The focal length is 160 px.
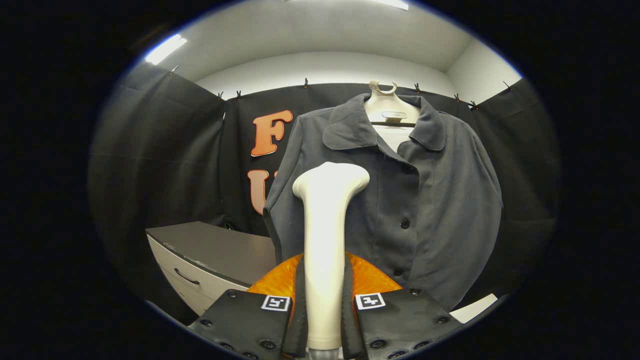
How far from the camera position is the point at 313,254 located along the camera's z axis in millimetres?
110

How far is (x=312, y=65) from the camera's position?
128.5 cm

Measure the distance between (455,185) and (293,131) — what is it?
0.327 m

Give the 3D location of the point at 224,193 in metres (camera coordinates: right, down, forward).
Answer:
(-0.714, 0.060, 1.025)

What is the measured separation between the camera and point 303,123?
12.14 inches

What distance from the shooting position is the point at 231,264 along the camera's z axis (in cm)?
30.9

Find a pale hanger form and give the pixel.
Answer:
(387, 107)

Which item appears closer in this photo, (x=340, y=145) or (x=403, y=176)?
(x=403, y=176)

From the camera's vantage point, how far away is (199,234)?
1.498 feet

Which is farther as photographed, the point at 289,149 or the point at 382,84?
the point at 382,84

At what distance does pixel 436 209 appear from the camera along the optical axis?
0.224m

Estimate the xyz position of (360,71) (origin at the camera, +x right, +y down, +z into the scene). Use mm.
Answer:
(381, -1367, 1263)

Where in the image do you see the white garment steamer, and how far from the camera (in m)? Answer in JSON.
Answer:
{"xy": [325, 240], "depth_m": 0.117}

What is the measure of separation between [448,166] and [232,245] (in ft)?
1.991

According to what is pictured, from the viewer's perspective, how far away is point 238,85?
52.19 inches

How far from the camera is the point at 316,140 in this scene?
0.286m

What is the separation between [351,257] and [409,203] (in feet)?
0.531

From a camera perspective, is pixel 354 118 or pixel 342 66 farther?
pixel 342 66
